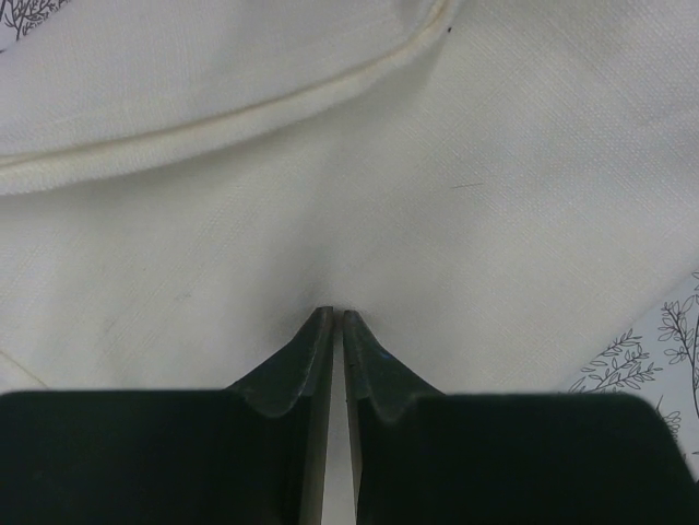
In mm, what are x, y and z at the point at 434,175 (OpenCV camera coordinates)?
(30, -29, 136)

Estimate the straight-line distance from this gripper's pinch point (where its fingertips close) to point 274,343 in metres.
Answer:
0.024

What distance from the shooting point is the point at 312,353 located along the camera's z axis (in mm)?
101

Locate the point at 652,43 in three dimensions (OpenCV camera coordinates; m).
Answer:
(0.091, -0.065, 0.123)

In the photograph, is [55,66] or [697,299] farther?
[697,299]

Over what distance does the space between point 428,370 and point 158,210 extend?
10.6 cm

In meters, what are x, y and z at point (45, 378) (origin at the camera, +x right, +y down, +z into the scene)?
(-0.108, 0.041, 0.154)

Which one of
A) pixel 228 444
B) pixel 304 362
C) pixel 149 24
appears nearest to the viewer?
pixel 228 444

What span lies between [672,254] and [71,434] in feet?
0.571

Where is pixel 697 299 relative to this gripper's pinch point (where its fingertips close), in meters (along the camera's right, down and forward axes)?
(0.135, -0.006, 0.010)

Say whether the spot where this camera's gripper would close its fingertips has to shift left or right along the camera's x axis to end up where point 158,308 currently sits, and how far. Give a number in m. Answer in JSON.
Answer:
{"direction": "left", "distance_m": 0.061}

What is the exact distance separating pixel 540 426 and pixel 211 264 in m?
0.125

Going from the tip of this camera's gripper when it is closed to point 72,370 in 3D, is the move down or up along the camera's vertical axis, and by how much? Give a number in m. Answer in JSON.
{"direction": "down", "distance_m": 0.020}

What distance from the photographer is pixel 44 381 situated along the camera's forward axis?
154 millimetres

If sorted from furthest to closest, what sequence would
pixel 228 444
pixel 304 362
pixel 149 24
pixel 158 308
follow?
1. pixel 158 308
2. pixel 149 24
3. pixel 304 362
4. pixel 228 444

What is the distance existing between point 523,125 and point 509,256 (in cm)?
4.2

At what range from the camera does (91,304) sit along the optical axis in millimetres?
147

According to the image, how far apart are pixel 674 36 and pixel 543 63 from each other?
3.7 centimetres

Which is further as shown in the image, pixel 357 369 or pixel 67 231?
pixel 67 231

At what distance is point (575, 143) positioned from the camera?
133 millimetres

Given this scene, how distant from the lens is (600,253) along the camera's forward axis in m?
0.142

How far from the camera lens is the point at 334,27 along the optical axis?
12.1 centimetres

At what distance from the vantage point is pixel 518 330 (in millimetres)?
149

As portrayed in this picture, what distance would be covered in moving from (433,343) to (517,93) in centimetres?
8.5

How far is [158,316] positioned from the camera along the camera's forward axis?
0.147 metres

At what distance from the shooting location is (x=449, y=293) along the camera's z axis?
14.6 cm

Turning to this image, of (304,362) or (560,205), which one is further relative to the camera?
(560,205)
